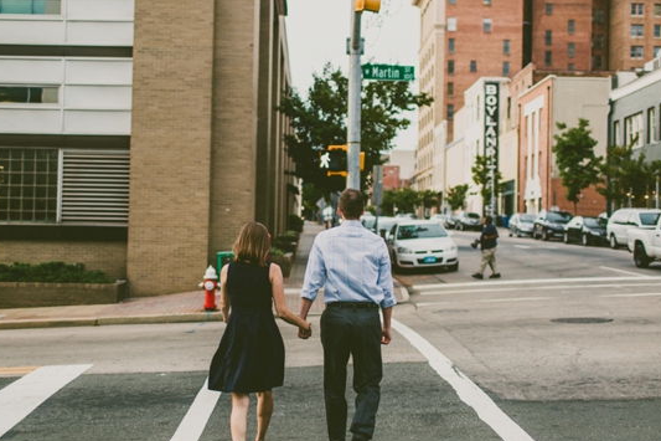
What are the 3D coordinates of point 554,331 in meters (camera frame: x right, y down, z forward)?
(3.22, 1.59, 11.02)

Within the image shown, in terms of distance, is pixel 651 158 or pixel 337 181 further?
pixel 651 158

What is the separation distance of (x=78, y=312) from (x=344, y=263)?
1116cm

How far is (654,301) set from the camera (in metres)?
14.6

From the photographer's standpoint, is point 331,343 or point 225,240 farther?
point 225,240

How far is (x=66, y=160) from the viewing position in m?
18.1

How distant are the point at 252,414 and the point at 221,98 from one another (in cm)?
1350

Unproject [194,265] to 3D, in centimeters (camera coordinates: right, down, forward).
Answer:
(-322, 105, 1787)

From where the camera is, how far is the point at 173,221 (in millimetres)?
17802

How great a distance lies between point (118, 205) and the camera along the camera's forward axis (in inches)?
717

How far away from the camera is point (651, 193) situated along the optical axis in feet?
145

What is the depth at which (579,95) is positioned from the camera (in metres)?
61.9

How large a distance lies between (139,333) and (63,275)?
5127 millimetres

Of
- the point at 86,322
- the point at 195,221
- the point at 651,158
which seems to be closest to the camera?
the point at 86,322

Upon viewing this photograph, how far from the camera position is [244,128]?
19020mm

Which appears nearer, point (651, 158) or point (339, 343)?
point (339, 343)

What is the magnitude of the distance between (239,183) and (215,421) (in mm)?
12899

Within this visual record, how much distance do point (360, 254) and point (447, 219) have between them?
6348 centimetres

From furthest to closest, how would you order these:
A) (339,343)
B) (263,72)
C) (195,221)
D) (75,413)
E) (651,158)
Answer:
(651,158) > (263,72) > (195,221) > (75,413) > (339,343)

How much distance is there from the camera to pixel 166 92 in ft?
58.7

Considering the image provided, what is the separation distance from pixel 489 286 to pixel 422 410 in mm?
12737

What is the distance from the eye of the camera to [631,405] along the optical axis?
666 centimetres

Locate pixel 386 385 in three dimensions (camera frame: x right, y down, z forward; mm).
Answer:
(546, 1618, 7484)
